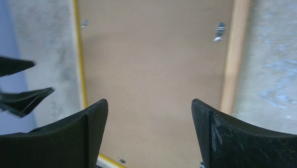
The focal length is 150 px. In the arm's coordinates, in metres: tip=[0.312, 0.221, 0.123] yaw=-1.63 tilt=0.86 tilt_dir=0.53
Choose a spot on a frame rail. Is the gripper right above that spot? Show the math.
Frame rail: at (231, 70)
Where the gripper would land: (188, 83)
Error right in the image ≈ 0.060 m
Error up in the image ≈ 0.025 m
Image right, in the arm's axes = (cos(yaw), sin(yaw)) = (cos(-1.63), sin(-1.63)) = (-0.059, -0.998)
Image up, in the arm's axes = (-sin(yaw), cos(yaw)) = (0.998, -0.059)
Move = error right * image right + error up * image up = 0.060 * (-0.059, -0.998) + 0.025 * (0.998, -0.059) = (0.021, -0.061) m
New position = tip + move = (0.312, 0.221) + (0.021, -0.061) = (0.333, 0.160) m
Length of the move = sqrt(0.021^2 + (-0.061)^2) = 0.065 m
Lined up (within 0.02 m)? 0.065 >= 0.02, so no
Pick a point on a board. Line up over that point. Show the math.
Board: at (150, 63)
Where the gripper would land: (188, 83)
Error right in the image ≈ -0.070 m
Error up in the image ≈ 0.029 m
Image right, in the arm's axes = (cos(yaw), sin(yaw)) = (cos(-1.63), sin(-1.63)) = (-0.059, -0.998)
Image up, in the arm's axes = (-sin(yaw), cos(yaw)) = (0.998, -0.059)
Move = error right * image right + error up * image up = -0.070 * (-0.059, -0.998) + 0.029 * (0.998, -0.059) = (0.033, 0.068) m
New position = tip + move = (0.312, 0.221) + (0.033, 0.068) = (0.345, 0.289) m
Length of the move = sqrt(0.033^2 + 0.068^2) = 0.076 m
Lined up to begin with (within 0.02 m)? 0.076 >= 0.02, so no
